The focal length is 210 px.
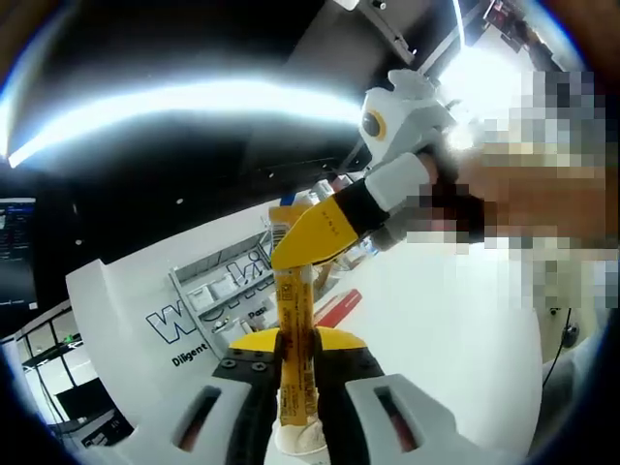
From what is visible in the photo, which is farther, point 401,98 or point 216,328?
point 216,328

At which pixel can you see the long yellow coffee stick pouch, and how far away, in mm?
(294,339), 101 mm

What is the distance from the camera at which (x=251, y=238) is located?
282.0cm

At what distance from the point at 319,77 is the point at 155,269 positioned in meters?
3.394

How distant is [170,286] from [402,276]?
280.4cm

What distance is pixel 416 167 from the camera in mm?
98

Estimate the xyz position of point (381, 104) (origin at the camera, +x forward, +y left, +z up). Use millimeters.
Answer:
(125, -60, 100)

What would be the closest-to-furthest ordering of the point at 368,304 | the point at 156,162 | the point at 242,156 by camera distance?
the point at 368,304 → the point at 156,162 → the point at 242,156

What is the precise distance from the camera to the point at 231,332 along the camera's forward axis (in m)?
1.884

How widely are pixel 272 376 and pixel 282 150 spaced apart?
324.6cm

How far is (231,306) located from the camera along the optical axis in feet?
8.416

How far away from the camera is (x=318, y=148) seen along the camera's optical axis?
355.7 centimetres

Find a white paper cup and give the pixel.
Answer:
(298, 441)

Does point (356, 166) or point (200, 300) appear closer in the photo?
point (200, 300)

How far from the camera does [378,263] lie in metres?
1.004

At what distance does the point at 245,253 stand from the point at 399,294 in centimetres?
293.8

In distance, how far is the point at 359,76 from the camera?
7.702ft

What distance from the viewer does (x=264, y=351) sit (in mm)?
84

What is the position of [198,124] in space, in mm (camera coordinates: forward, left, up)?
(1706, 1104, 1152)
